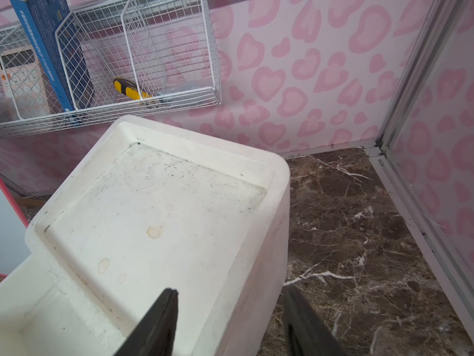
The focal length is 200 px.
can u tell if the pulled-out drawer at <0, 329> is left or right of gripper left
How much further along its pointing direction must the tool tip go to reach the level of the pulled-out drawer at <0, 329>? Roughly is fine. 9 centimeters
